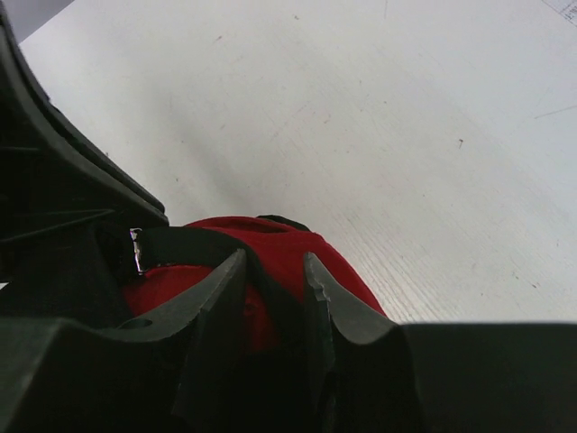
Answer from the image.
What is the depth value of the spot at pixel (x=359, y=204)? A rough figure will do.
360 millimetres or so.
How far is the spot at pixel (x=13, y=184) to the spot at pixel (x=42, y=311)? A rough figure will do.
About 50 millimetres apart.
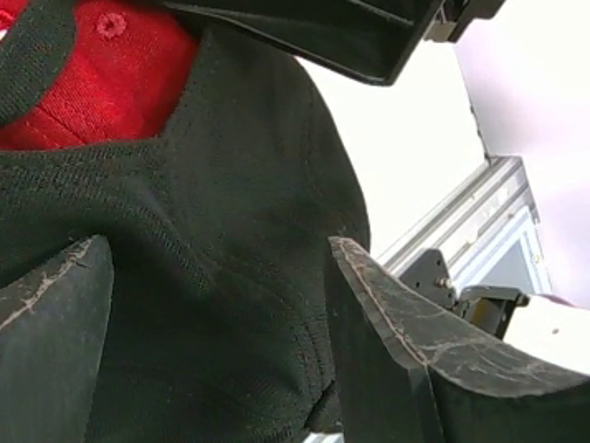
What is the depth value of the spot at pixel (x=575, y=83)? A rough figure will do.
702 millimetres or so.
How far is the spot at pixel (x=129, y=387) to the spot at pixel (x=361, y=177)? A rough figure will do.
About 477 millimetres apart.
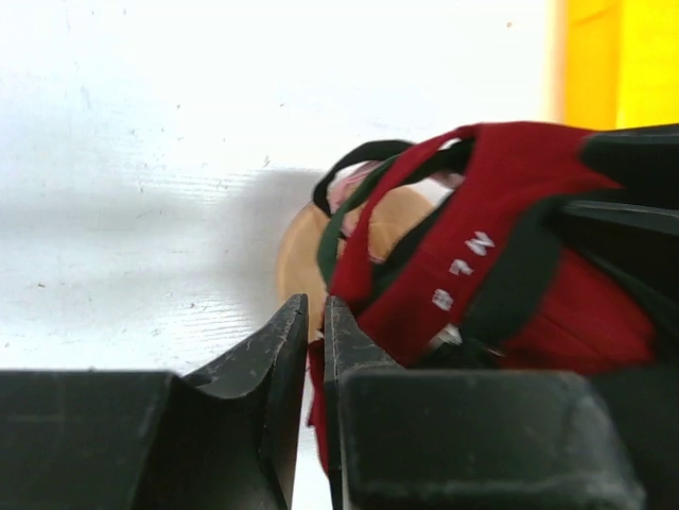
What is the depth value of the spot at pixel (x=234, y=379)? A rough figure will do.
74 millimetres or so.
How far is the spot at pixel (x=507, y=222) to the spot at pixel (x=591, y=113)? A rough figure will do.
About 321 millimetres apart.
